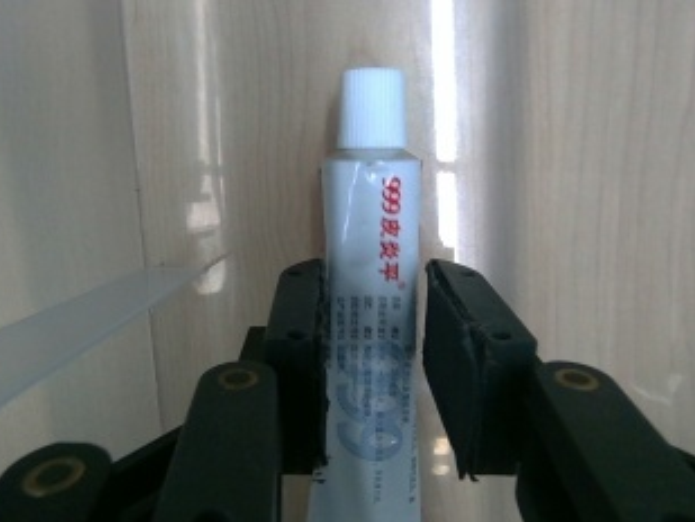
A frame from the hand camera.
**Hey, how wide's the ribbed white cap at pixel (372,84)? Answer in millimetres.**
11 millimetres

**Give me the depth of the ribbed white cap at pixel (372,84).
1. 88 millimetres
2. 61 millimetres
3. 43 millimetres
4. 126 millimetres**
1.

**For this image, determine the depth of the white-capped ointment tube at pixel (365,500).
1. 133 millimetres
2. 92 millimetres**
2.

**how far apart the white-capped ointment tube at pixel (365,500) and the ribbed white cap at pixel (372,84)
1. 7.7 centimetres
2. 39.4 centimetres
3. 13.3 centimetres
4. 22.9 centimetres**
1.

